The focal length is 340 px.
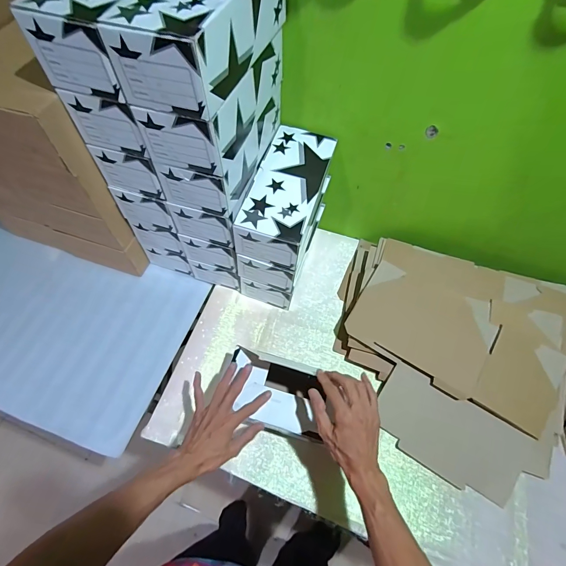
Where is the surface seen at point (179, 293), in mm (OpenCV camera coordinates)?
(-256, 25, 816)

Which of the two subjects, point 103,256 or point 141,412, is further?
point 103,256

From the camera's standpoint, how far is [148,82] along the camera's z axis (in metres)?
0.39

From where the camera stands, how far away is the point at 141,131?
46.2cm

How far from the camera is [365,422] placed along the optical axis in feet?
1.72

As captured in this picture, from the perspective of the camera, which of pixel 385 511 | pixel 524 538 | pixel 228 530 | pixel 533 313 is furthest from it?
pixel 228 530

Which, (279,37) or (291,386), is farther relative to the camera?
(291,386)

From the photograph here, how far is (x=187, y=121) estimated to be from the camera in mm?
425

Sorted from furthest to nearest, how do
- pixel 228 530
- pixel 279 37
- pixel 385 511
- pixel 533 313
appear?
pixel 228 530 > pixel 533 313 > pixel 279 37 > pixel 385 511

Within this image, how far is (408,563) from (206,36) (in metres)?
0.62

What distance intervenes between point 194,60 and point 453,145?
50.8cm

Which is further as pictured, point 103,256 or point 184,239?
point 103,256

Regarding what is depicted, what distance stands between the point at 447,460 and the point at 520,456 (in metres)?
0.13

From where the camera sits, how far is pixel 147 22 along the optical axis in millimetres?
346

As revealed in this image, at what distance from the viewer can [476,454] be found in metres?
0.67

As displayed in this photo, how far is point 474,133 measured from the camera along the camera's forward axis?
623 millimetres

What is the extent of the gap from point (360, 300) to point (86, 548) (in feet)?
1.99

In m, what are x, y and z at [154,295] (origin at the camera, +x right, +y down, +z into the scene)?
(-0.316, 0.029, 0.804)

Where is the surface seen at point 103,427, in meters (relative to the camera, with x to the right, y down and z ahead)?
(-0.367, 0.293, 0.668)

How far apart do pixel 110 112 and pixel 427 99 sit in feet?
1.62

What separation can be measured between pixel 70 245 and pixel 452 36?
0.86m

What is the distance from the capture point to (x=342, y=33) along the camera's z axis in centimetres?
53.0

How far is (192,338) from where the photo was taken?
77.0 centimetres
